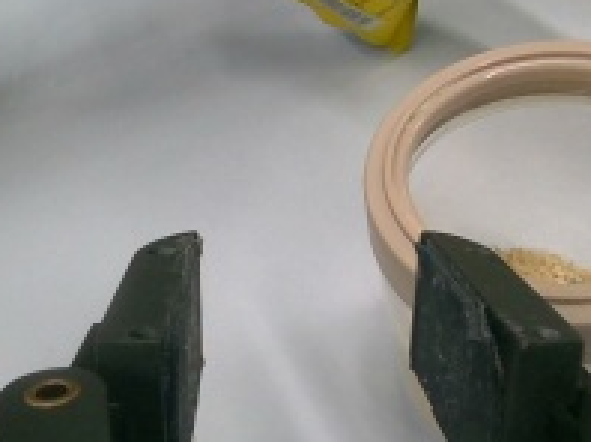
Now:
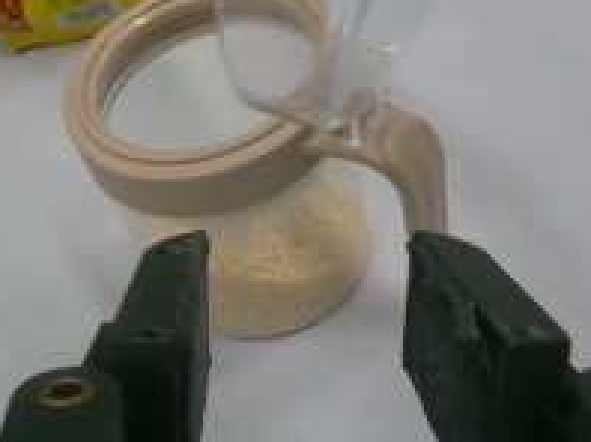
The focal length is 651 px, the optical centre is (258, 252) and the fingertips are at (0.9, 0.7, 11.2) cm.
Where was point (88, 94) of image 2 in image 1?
[401, 147]
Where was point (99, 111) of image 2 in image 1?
[405, 168]
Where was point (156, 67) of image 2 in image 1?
[489, 125]
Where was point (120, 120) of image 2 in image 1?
[421, 179]
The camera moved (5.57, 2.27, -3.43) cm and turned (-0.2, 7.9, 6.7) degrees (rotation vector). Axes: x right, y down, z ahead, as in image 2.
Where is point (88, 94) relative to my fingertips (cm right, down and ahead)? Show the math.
Match in image 1: (401, 147)
Lens distortion: small
With the camera's turn undone = (401, 147) rotated by (0.2, -7.9, -6.7) degrees = (296, 136)
Shift in x = 296 - 88 = 208 px
Pixels from centre = 296 - 258 = 38 px
Depth = (focal length * move right - pixels from centre * move ahead) / shift = (651 * 5.57 - 38 * (-3.43)) / 208 = (3626.07 - (-130.34)) / 208 = 3756.41 / 208 = 18.1 cm
Right of the camera = (x - centre x) * depth / focal length = (88 - 258) * 18.1 / 651 = -4.7 cm
Down from the camera = (y - centre y) * depth / focal length = (94 - 252) * 18.1 / 651 = -4.4 cm
From the fingertips = (right, down, depth) - fingertips = (-4.7, -4.4, 18.1) - (0.9, 0.7, 11.2) = (-5.6, -5.1, 6.9) cm
Would the fingertips close on that exact spot? no
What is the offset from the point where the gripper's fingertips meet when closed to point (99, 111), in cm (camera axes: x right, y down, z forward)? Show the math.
Match in image 1: (405, 168)
Lens distortion: small
With the camera's turn undone = (405, 168) rotated by (0.2, -7.9, -6.7) degrees = (303, 156)
Shift in x = 303 - 99 = 204 px
Pixels from centre = 303 - 258 = 45 px
Depth = (focal length * move right - pixels from centre * move ahead) / shift = (651 * 5.57 - 45 * (-3.43)) / 204 = (3626.07 - (-154.35)) / 204 = 3780.42 / 204 = 18.5 cm
Right of the camera = (x - centre x) * depth / focal length = (99 - 258) * 18.5 / 651 = -4.5 cm
Down from the camera = (y - centre y) * depth / focal length = (111 - 252) * 18.5 / 651 = -4.0 cm
From the fingertips = (right, down, depth) - fingertips = (-4.5, -4.0, 18.5) - (0.9, 0.7, 11.2) = (-5.4, -4.7, 7.3) cm
Would the fingertips close on that exact spot? no
